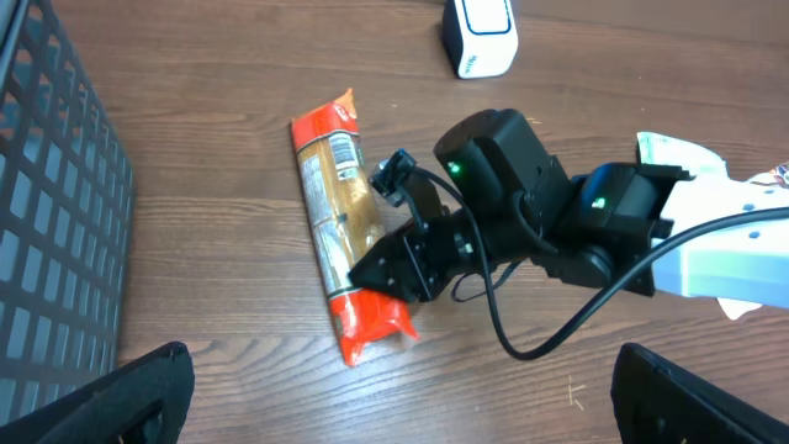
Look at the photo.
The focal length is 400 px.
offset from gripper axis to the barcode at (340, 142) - 2 inches left, 2 inches down.
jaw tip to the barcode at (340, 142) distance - 15 inches.
